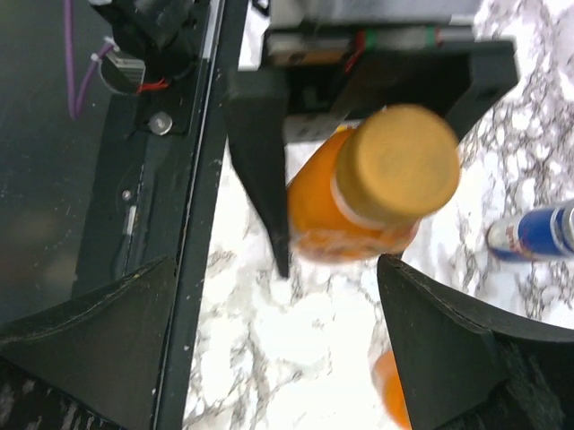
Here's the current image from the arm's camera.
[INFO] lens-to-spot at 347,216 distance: 13 cm
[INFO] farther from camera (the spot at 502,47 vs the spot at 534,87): The spot at 534,87
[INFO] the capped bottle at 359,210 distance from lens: 12 cm
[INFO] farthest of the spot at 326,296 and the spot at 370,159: The spot at 326,296
